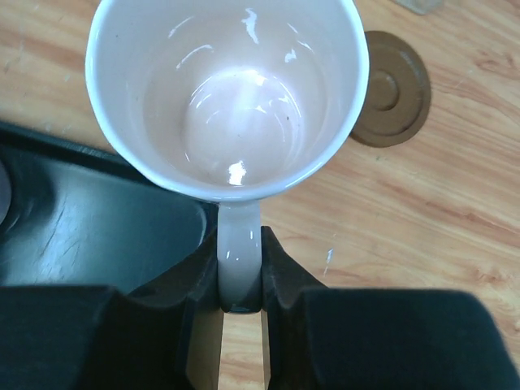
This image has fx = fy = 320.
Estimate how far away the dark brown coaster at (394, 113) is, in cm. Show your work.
True size ≈ 10.9 cm
Opposite edges: (387, 146), (402, 39)
Size in the image = √((402 − 387)² + (146 − 39)²) = 108 px
Distance from the camera = focal length × true size / size in the image = 320 × 10.9 / 108 = 32.3 cm
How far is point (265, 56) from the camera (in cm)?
13.3
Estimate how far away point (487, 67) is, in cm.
33.8
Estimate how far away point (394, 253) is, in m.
0.301
